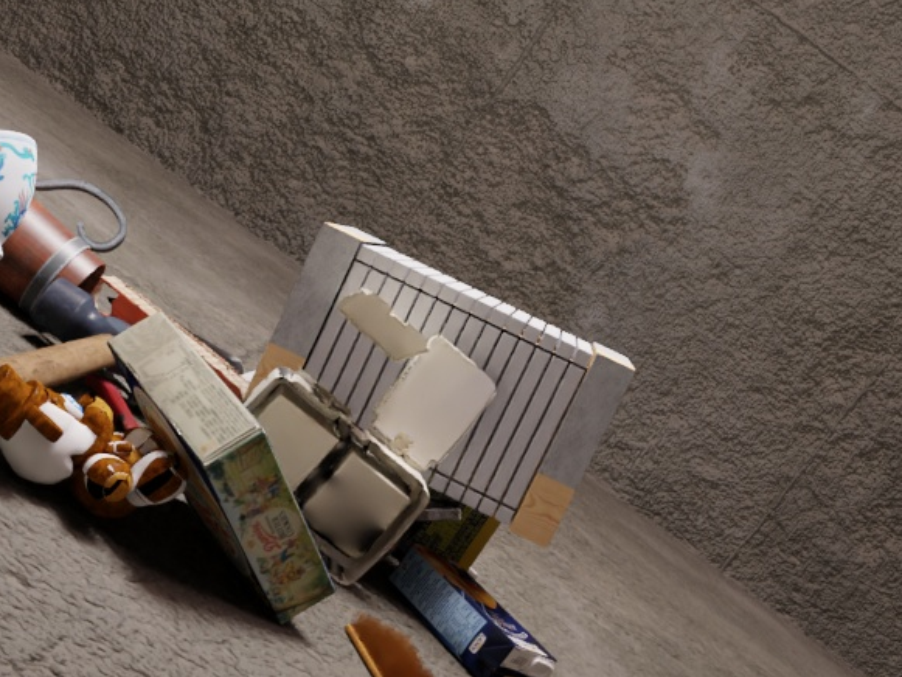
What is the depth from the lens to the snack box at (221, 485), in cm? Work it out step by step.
Opposite edges: (148, 316), (302, 611)
Physical size parallel to the image plane ≈ 19.8 cm
Size in pixels = √((302 - 148)² + (611 - 316)²) = 333 px
Focal length ≈ 1420 px
Distance from the camera = focal length × physical size / size in pixels = 1420 × 19.8 / 333 = 84.4 cm
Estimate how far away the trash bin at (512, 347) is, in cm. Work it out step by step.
Opposite edges: (285, 300), (595, 454)
Physical size parallel to the image plane ≈ 26.4 cm
Size in pixels = √((595 - 285)² + (454 - 300)²) = 346 px
Distance from the camera = focal length × physical size / size in pixels = 1420 × 26.4 / 346 = 108.3 cm
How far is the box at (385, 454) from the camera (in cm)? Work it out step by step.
Opposite edges: (493, 381), (324, 559)
Physical size parallel to the image plane ≈ 17.3 cm
Size in pixels = √((493 - 324)² + (559 - 381)²) = 245 px
Distance from the camera = focal length × physical size / size in pixels = 1420 × 17.3 / 245 = 100.3 cm
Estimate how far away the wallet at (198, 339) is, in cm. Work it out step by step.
Opposite edges: (103, 297), (242, 361)
Physical size parallel to the image plane ≈ 13.4 cm
Size in pixels = √((242 - 103)² + (361 - 297)²) = 153 px
Distance from the camera = focal length × physical size / size in pixels = 1420 × 13.4 / 153 = 124.4 cm
